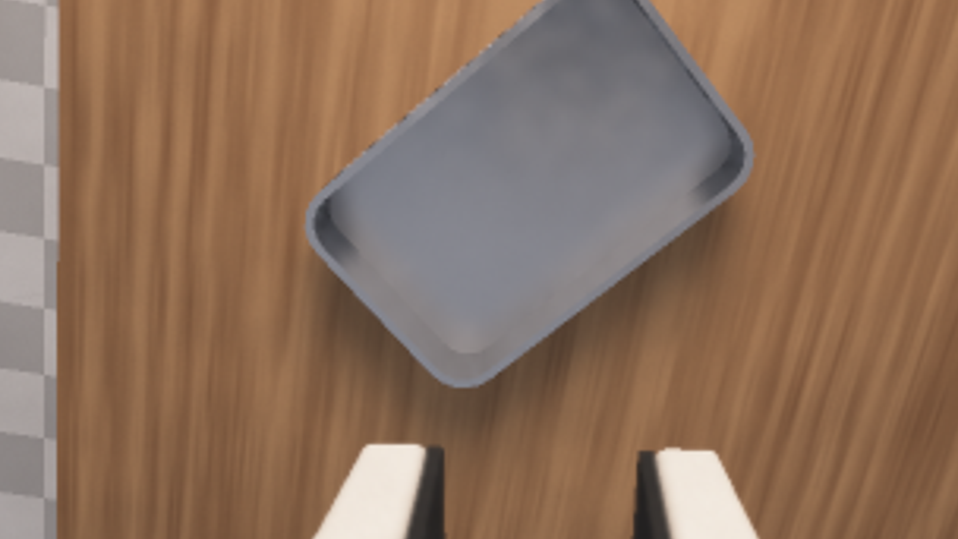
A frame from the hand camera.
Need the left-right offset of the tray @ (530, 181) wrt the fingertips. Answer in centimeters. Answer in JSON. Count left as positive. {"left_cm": 0.5}
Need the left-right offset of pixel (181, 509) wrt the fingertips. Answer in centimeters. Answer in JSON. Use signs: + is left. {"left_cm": 13.2}
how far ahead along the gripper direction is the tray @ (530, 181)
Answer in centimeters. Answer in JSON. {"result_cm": 17.1}
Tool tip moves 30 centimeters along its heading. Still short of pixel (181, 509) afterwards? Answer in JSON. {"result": false}
